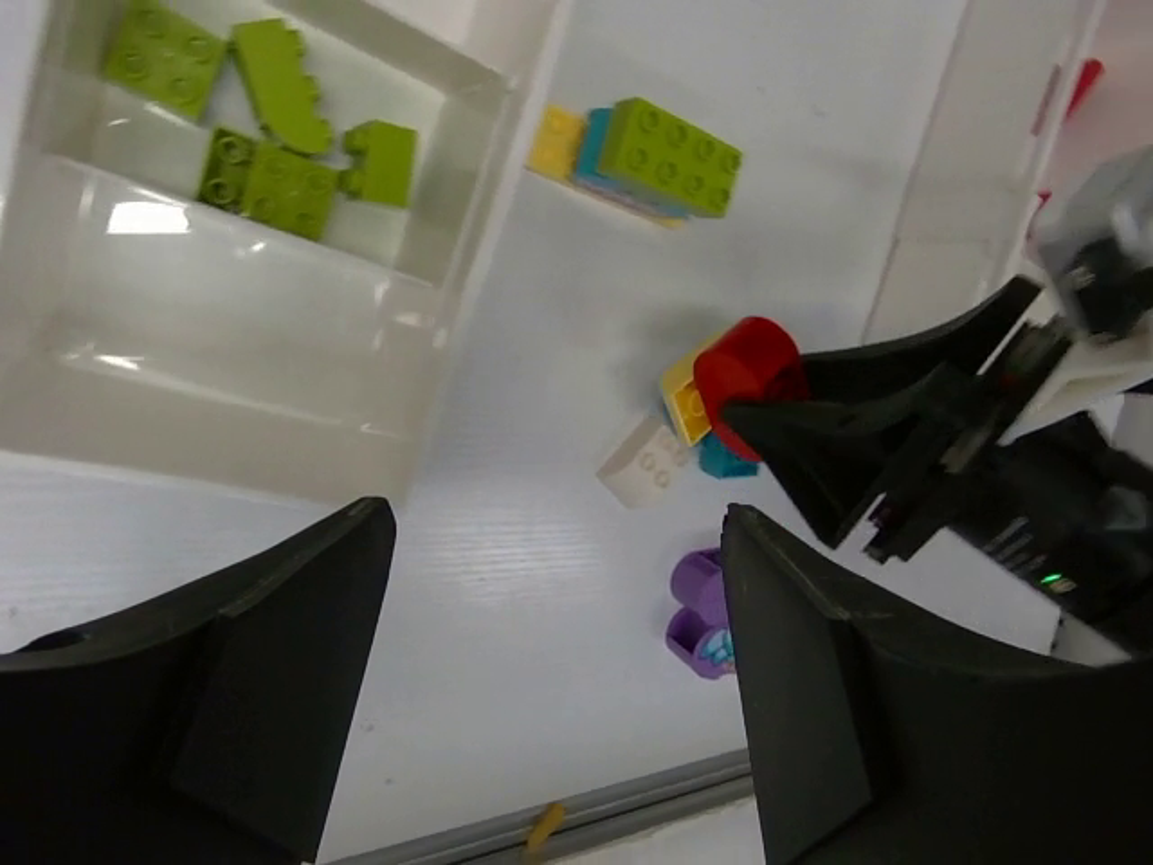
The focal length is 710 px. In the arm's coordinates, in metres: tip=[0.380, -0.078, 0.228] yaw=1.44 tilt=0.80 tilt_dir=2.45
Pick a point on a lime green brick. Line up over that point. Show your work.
Lime green brick: at (166, 58)
Going straight down, the gripper lands at: (348, 381)
Offset right in the picture ≈ -0.061 m
Offset up in the picture ≈ 0.126 m
Picture right, in the arm's axes = (cos(yaw), sin(yaw)) = (cos(1.44), sin(1.44)) = (0.130, 0.991)
Picture up, in the arm's axes = (-sin(yaw), cos(yaw)) = (-0.991, 0.130)
Move = offset right * picture right + offset up * picture up = -0.061 * (0.130, 0.991) + 0.126 * (-0.991, 0.130) = (-0.133, -0.044) m
Target = tip + move = (0.380, -0.078) + (-0.133, -0.044) = (0.247, -0.122) m
Distance to move = sqrt((-0.133)^2 + (-0.044)^2) = 0.140 m
Lined up before moving (within 0.02 m)? 0.140 >= 0.02, so no
